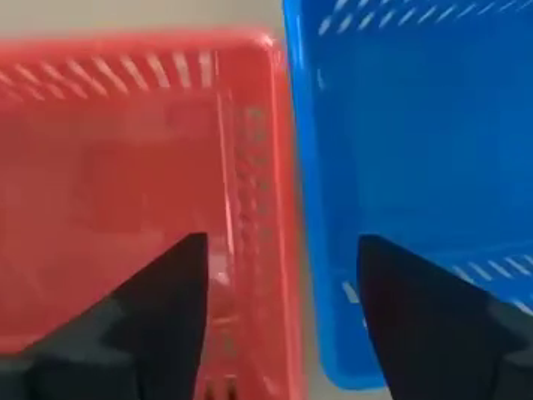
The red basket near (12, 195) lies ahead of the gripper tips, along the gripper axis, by 65 mm.
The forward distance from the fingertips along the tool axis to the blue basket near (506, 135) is 84 mm.
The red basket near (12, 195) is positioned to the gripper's left.
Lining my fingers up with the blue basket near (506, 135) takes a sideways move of 93 mm to the right.
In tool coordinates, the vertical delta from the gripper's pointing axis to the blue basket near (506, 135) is 4 mm up.
